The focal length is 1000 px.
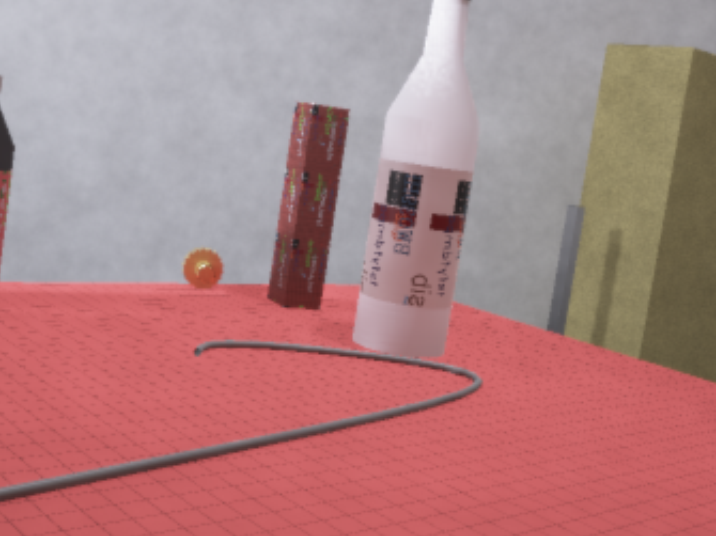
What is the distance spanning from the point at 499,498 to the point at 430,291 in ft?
0.965

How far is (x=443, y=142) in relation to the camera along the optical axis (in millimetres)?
765

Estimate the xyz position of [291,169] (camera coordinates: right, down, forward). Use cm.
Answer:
(-6.1, -9.0, 91.2)

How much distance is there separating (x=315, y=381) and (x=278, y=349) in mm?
76

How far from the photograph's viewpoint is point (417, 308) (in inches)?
30.86

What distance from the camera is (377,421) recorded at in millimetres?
602

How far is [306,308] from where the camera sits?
91.8 centimetres

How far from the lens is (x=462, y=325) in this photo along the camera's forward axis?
95.9 centimetres

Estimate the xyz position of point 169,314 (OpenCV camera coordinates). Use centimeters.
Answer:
(-15.2, 3.8, 80.5)

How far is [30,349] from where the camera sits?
0.641 m

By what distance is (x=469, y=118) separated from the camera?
2.542 feet

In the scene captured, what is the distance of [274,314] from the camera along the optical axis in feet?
2.855

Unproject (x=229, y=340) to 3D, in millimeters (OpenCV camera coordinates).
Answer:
(-93, 52, 725)

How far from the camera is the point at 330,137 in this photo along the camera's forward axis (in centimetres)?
89.5
